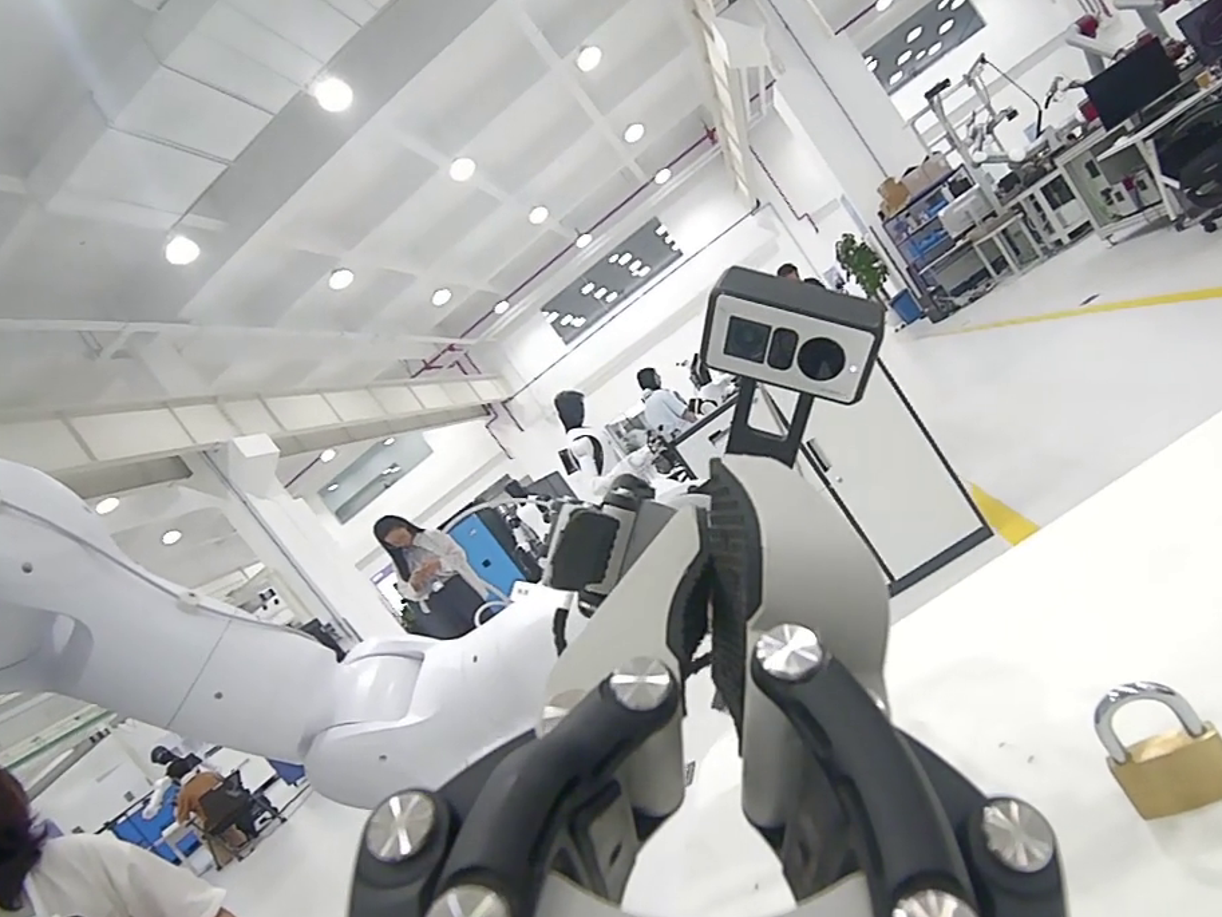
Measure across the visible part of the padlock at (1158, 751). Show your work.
Real size ~ 4.1 cm
Opposite edges: (1116, 777), (1205, 723)
Apparent size = sqrt((1205 - 1116)**2 + (777 - 723)**2) = 104 px
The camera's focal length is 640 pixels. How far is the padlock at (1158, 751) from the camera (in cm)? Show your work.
Depth = focal length * real size / apparent size = 640 * 4.1 / 104 = 25.2 cm
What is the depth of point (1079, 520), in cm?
50.3
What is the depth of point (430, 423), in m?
6.183
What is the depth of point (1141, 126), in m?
3.672
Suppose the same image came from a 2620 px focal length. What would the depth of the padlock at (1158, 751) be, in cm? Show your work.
Depth = focal length * real size / apparent size = 2620 * 4.1 / 104 = 103.3 cm
